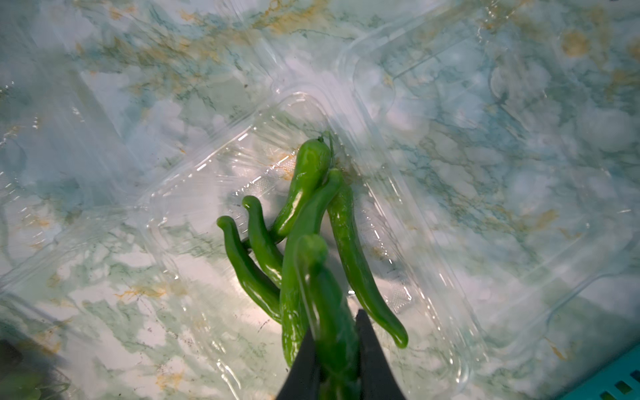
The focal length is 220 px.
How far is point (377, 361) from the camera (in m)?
0.061
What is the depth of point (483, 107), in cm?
14.8
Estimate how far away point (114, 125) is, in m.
0.186
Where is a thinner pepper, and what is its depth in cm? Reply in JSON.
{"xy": [310, 218], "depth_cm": 13.3}
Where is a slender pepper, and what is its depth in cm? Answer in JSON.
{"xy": [361, 279], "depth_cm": 14.8}
